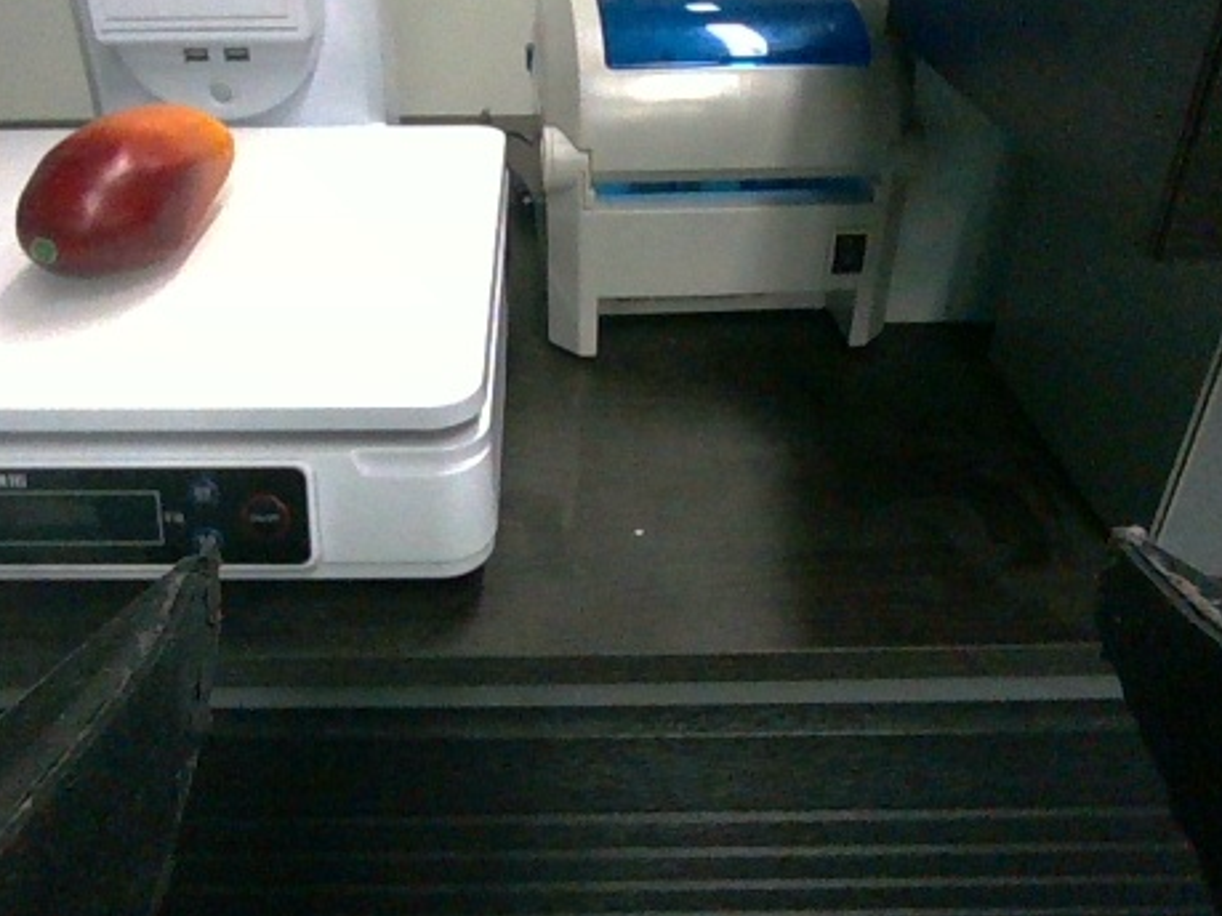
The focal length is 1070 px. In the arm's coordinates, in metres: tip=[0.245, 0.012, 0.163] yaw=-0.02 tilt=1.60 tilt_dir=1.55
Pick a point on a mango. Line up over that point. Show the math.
Mango: at (121, 198)
Spot straight below the gripper: below the image
Gap right in the image ≈ -0.175 m
Gap up in the image ≈ 0.303 m
Image right, in the arm's axes = (cos(yaw), sin(yaw)) = (cos(-0.02), sin(-0.02)) = (1.000, -0.020)
Image up, in the arm's axes = (-sin(yaw), cos(yaw)) = (0.020, 1.000)
Move = gap right × image right + gap up × image up = -0.175 × (1.000, -0.020) + 0.303 × (0.020, 1.000) = (-0.169, 0.306) m
New position = tip + move = (0.245, 0.012) + (-0.169, 0.306) = (0.076, 0.318) m
Length of the move = √((-0.169)² + 0.306²) = 0.350 m
Lined up before the move (within 0.02 m)? 0.350 ≥ 0.02, so no
